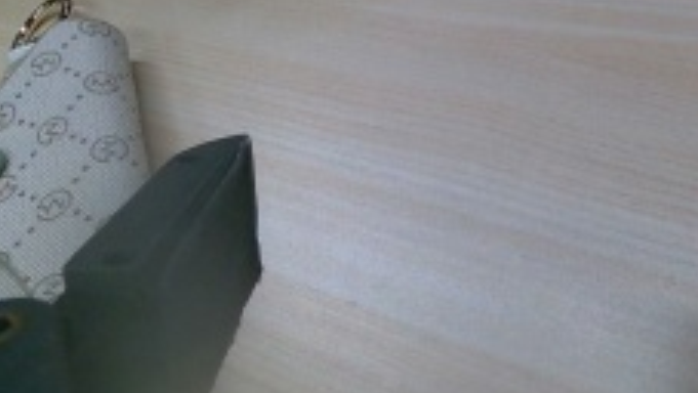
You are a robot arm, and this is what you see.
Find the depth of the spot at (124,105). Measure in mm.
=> 189 millimeters
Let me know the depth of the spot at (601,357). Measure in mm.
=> 133 millimeters
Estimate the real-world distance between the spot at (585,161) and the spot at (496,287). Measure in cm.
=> 3.6 centimeters
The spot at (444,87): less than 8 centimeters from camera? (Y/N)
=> N
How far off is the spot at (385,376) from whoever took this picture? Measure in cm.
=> 14.8 centimeters
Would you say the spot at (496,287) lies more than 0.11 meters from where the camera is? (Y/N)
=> Y
